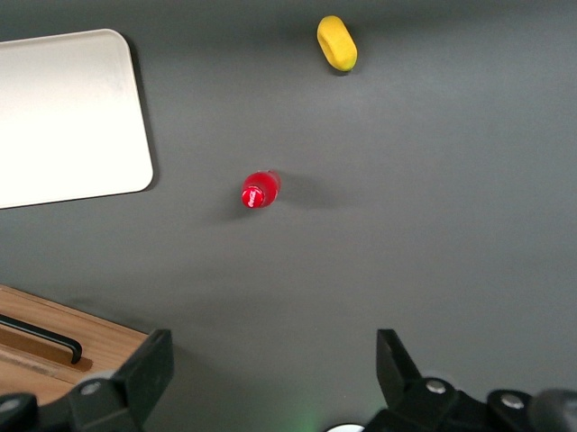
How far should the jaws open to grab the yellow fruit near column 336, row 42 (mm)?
51 mm
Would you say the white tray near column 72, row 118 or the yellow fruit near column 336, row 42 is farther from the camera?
the white tray
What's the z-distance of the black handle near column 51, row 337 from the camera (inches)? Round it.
22 in
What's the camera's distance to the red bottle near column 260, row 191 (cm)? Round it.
45 cm
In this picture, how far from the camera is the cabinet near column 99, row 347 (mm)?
603 mm
